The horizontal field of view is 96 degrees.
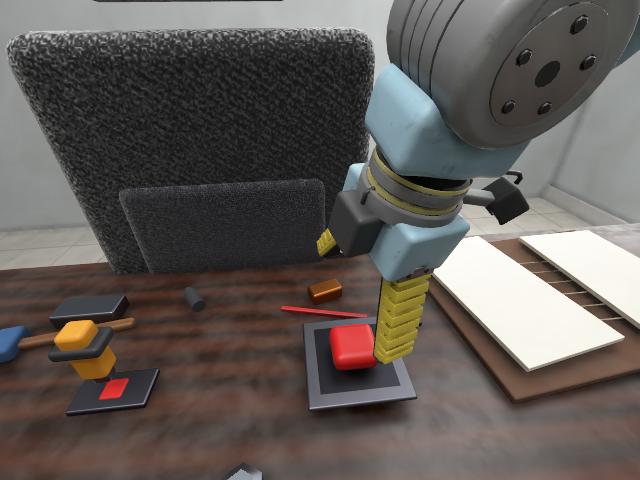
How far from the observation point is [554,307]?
0.429 metres

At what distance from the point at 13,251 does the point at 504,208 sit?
2.928 meters

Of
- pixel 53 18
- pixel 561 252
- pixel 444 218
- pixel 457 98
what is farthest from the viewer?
pixel 53 18

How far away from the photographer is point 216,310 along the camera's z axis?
48.0 cm

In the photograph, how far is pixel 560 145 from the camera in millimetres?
2381

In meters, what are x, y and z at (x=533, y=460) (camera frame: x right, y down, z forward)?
(0.218, 0.225, 0.295)

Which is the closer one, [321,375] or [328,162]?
[321,375]

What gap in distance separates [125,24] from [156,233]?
1.914 metres

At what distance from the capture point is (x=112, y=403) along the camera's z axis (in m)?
0.343

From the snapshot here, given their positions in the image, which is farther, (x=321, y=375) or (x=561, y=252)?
(x=561, y=252)

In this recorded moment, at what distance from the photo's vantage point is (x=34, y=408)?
0.349m

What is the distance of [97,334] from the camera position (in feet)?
1.030

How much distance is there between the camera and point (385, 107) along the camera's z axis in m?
0.153

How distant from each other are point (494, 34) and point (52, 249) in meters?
2.761

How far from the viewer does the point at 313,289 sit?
0.484 m

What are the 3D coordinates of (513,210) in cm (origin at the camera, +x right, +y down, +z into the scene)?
(14.1, -2.2, 21.1)

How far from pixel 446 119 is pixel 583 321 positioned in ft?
1.483

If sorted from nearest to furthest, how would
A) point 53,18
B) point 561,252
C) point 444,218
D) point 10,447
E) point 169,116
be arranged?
point 444,218, point 10,447, point 169,116, point 561,252, point 53,18

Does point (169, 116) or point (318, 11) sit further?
point (318, 11)

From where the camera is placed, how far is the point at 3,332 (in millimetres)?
417

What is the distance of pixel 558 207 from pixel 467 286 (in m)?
2.691

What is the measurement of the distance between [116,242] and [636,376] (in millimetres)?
811

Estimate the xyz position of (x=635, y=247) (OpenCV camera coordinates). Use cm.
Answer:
(66.8, 1.6, 61.2)
